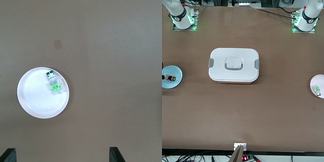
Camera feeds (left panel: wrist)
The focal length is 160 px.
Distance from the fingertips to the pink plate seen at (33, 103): 44.0 centimeters.
